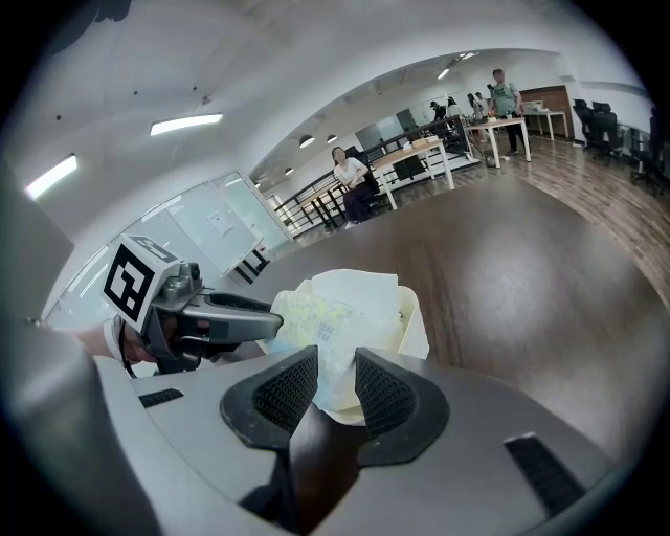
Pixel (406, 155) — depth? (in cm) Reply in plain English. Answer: Pixel (406, 155) sits 166.3 cm from the camera.
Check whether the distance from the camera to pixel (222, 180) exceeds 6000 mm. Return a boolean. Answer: False
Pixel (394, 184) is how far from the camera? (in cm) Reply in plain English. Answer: From the lens, pixel (394, 184) is about 301.3 cm away.
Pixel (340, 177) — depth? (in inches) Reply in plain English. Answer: From where the picture was taken, pixel (340, 177) is about 80.6 in away.
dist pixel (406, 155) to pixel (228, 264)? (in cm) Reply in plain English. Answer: Taking depth into account, pixel (406, 155) and pixel (228, 264) are 333.8 cm apart.
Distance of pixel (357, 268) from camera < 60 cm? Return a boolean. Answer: True
